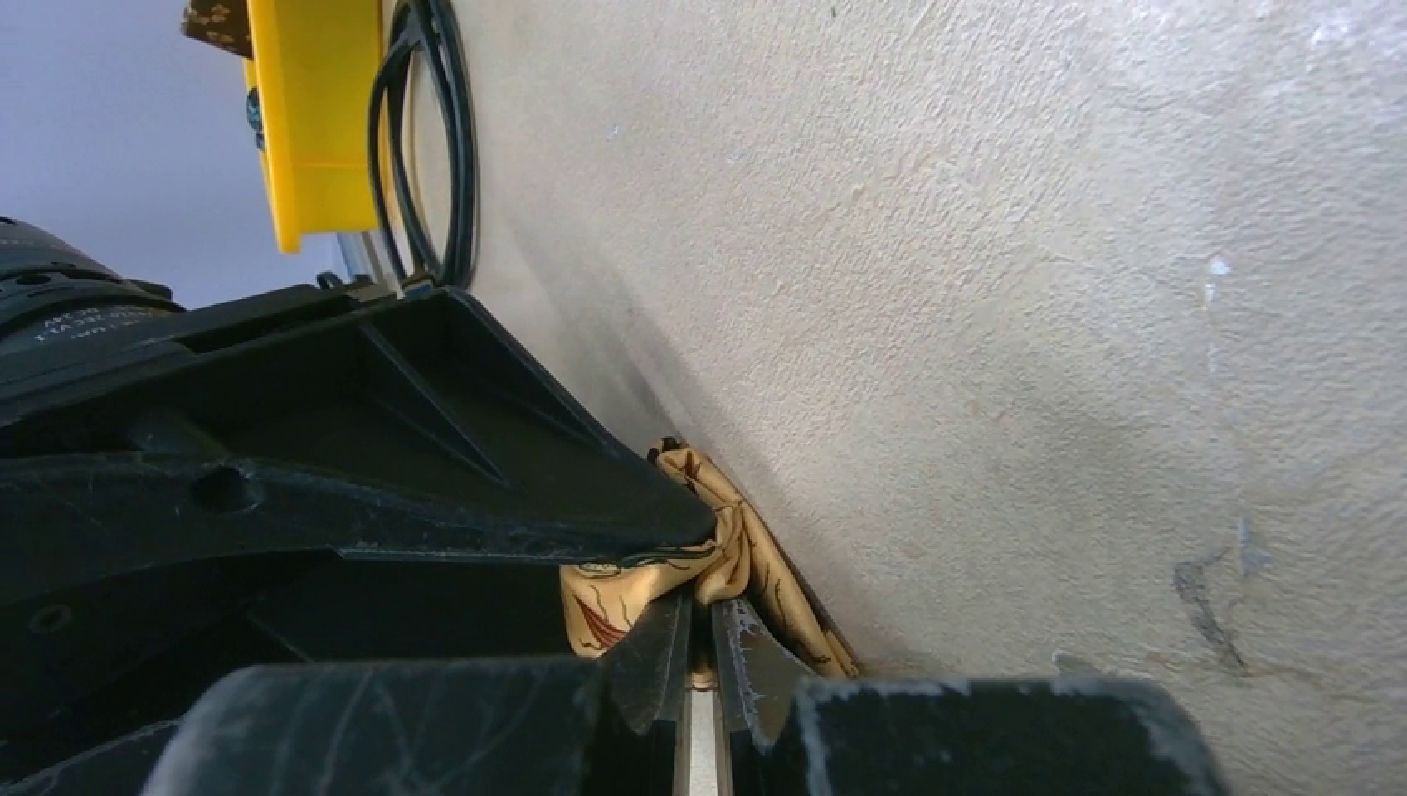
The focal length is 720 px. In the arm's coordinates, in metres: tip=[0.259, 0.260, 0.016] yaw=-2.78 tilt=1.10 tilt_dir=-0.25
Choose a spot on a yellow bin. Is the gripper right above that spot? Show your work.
Yellow bin: at (314, 37)
Spot straight below the gripper: (704, 585)
Error right in the image ≈ -0.349 m
Error up in the image ≈ 0.185 m
Image right, in the arm's axes = (cos(yaw), sin(yaw)) = (cos(-2.78), sin(-2.78)) = (-0.935, -0.354)
Image up, in the arm's axes = (-sin(yaw), cos(yaw)) = (0.354, -0.935)
Move = error right × image right + error up × image up = -0.349 × (-0.935, -0.354) + 0.185 × (0.354, -0.935) = (0.392, -0.049) m
Goal = tip + move = (0.259, 0.260) + (0.392, -0.049) = (0.651, 0.211) m
Distance to move = √(0.392² + (-0.049)²) = 0.395 m
Lined up (within 0.02 m)? 0.395 ≥ 0.02, so no
